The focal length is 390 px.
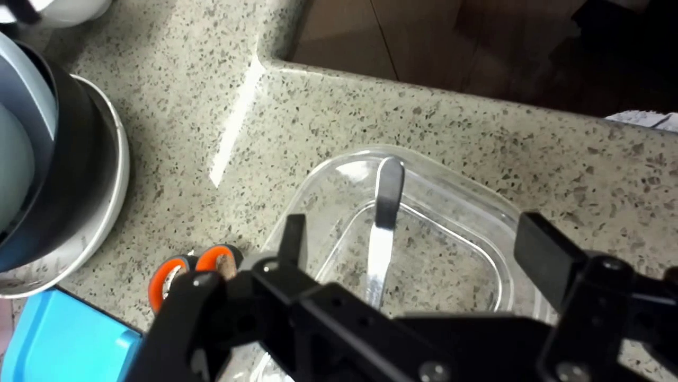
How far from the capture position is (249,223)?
0.271 metres

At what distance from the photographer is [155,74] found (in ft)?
1.066

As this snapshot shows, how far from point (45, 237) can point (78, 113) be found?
0.084 meters

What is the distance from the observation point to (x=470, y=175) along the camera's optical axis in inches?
9.22

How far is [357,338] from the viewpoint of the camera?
80 millimetres

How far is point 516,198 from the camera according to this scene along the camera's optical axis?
0.224 meters

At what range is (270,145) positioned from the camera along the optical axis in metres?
0.279

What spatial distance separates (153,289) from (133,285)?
0.037 meters

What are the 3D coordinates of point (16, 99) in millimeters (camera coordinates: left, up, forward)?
(215, 61, 258)

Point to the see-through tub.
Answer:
(450, 197)

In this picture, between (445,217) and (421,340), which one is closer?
(421,340)

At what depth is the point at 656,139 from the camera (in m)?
0.210

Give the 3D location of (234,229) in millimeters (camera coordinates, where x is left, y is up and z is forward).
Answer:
(75, -27, 273)

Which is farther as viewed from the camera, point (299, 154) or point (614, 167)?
point (299, 154)

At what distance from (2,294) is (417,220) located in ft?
0.953

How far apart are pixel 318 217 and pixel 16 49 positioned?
212mm

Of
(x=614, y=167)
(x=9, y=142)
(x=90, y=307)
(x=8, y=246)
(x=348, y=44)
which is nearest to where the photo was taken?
(x=614, y=167)

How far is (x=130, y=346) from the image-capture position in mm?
267
